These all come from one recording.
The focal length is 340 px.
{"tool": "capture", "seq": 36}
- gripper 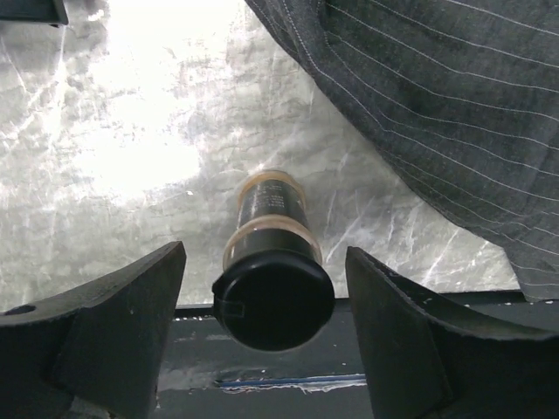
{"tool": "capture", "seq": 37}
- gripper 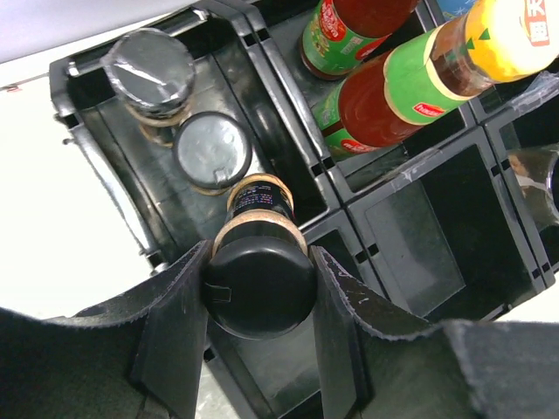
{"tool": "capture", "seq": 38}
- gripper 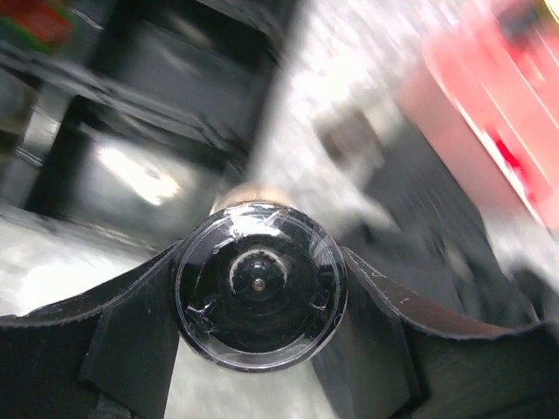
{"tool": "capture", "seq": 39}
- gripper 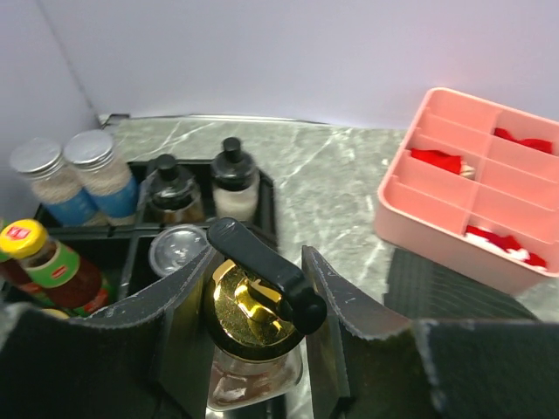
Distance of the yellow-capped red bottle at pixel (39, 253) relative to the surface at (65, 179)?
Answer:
6.0 in.
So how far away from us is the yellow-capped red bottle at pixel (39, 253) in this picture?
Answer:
11.5 in.
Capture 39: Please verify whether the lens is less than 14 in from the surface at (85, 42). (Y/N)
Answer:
N.
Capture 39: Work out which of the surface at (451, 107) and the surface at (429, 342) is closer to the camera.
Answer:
The surface at (429, 342).
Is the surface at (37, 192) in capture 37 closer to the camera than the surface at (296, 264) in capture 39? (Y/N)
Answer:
Y.
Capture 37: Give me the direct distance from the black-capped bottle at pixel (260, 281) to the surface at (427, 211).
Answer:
9.9 in.
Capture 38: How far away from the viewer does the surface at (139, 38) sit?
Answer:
14.3 in.
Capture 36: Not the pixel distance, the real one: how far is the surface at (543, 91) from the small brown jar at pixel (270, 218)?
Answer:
5.5 in.
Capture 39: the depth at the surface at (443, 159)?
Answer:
20.9 in.
